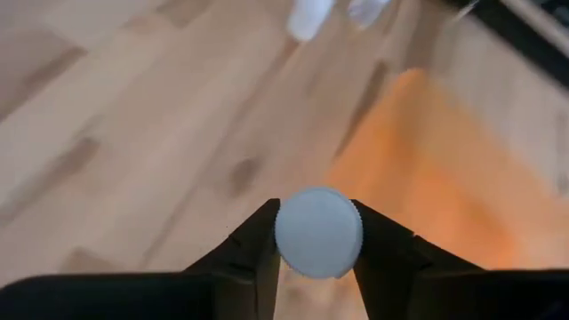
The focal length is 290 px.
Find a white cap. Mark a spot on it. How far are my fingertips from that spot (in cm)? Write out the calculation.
Where the fingertips would meet: pixel (317, 210), depth: about 10.9 cm
White cap: pixel (318, 233), depth: about 8.3 cm
Ahead = object depth - fingertip depth = 8.3 - 10.9 = -2.6 cm
Right of the fingertips: about -0.2 cm
Down from the fingertips: about 0.2 cm
Straight-line distance = sqrt(ahead^2 + right^2 + down^2) = sqrt((-2.6)^2 + (-0.2)^2 + 0.2^2) = 2.6 cm
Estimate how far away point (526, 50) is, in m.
0.493
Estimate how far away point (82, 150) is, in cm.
19.9
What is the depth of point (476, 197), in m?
0.322
